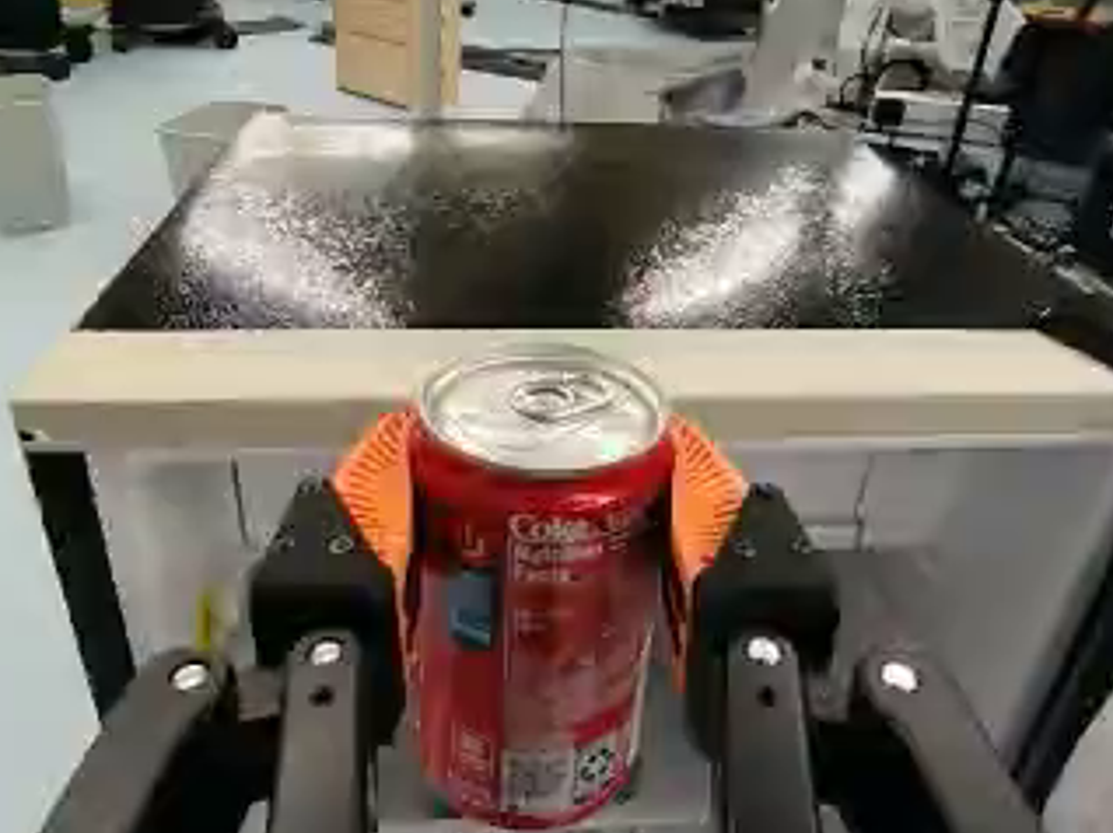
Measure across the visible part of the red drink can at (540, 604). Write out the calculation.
Physical size: about 11.4 cm
Edges: (540, 351), (540, 824)
Apparent size = 824 - 351 = 473 px
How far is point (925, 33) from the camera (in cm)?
257.6
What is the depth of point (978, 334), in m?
0.372
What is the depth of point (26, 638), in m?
1.150
